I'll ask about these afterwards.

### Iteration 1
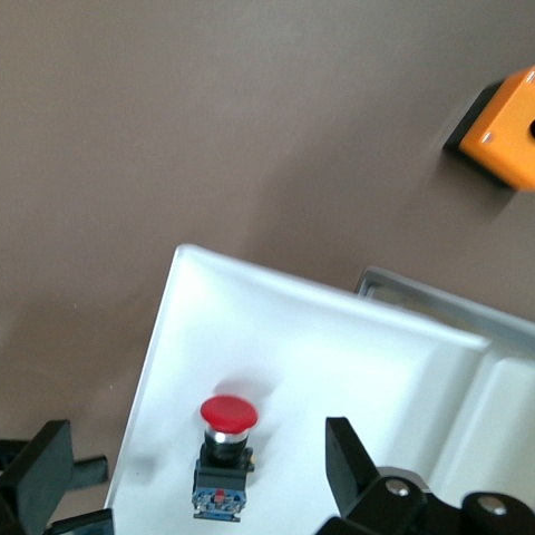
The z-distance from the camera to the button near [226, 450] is 276 millimeters.
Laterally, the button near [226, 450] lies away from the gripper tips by 12 millimeters right.

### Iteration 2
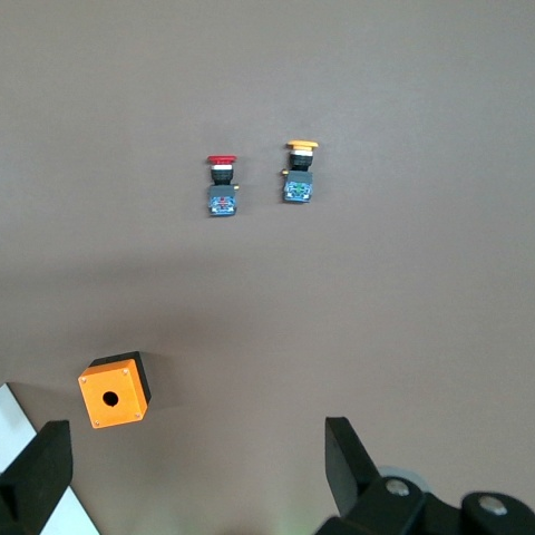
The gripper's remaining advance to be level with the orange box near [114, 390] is 400 millimeters.
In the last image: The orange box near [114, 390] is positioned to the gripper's left.
